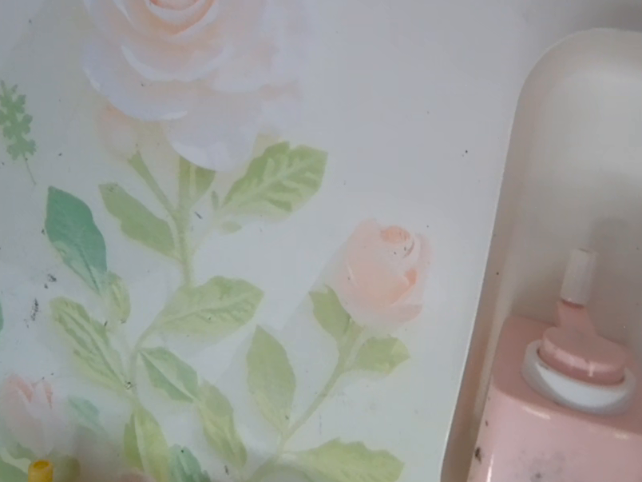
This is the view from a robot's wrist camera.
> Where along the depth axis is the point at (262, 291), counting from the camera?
0.272 meters.
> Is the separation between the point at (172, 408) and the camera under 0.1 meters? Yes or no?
No.
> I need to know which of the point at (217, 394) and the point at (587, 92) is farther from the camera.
The point at (217, 394).
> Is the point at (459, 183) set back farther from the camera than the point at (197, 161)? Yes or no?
No.
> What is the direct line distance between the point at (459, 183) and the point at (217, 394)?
0.162 meters.
